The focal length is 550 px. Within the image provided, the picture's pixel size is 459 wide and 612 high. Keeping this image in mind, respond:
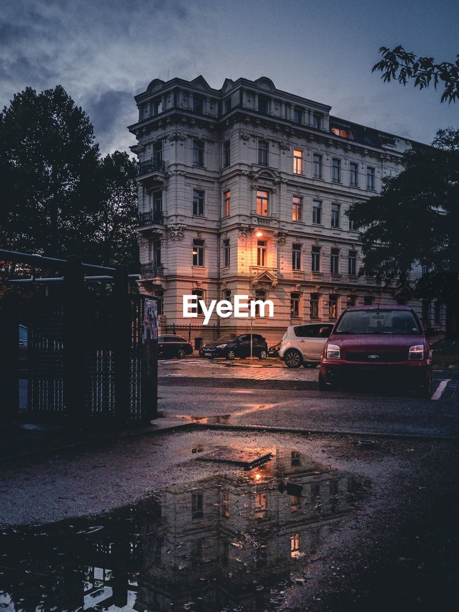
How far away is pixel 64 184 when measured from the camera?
38.2 metres

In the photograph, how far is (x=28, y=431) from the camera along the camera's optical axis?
262 inches

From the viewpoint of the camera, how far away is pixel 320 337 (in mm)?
22984

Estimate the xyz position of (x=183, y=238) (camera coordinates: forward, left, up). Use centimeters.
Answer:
(4309, 357, 529)

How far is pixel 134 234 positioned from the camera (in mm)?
49250

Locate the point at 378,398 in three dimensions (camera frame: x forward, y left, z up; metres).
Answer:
(10.90, -2.96, -1.83)

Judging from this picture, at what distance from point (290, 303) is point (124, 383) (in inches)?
1547

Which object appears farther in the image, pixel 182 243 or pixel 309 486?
pixel 182 243

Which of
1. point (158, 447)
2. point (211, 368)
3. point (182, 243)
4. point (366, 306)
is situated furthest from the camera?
point (182, 243)

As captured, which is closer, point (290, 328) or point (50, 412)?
point (50, 412)

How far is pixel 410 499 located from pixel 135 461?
2.58 meters

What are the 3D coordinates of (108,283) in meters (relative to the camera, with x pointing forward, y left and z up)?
(7.88, 1.73, 0.32)

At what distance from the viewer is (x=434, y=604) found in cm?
249

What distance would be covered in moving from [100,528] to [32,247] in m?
35.5

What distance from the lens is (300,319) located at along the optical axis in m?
46.3

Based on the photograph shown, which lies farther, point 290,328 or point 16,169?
point 16,169

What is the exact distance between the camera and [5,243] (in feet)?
120

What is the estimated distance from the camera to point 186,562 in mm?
2947

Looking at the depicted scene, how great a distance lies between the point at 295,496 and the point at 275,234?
4115cm

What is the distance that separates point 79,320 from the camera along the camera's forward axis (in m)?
6.46

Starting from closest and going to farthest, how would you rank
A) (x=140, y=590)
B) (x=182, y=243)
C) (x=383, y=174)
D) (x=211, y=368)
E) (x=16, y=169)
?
(x=140, y=590)
(x=211, y=368)
(x=16, y=169)
(x=182, y=243)
(x=383, y=174)

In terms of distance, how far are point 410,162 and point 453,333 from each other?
914 inches

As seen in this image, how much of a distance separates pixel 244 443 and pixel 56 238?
33527 mm
